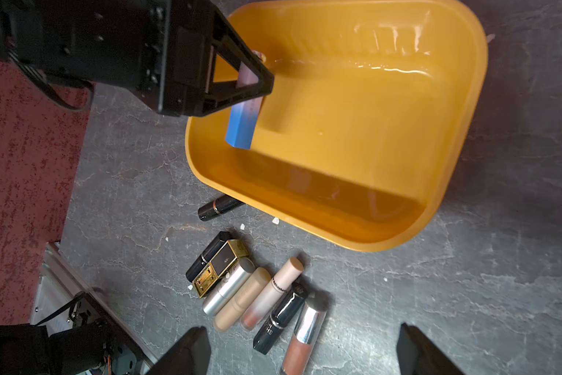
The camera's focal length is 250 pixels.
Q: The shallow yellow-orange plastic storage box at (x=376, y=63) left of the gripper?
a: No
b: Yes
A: a
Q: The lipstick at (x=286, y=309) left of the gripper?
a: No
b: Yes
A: b
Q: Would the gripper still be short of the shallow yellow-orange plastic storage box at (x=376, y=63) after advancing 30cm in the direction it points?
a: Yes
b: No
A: b
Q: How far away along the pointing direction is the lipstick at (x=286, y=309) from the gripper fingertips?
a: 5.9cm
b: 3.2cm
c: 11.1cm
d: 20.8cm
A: c
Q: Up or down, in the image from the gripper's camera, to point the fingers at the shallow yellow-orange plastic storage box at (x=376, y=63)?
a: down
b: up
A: b
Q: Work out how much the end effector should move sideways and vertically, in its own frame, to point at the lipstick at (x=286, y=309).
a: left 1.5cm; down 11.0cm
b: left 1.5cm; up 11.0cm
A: a
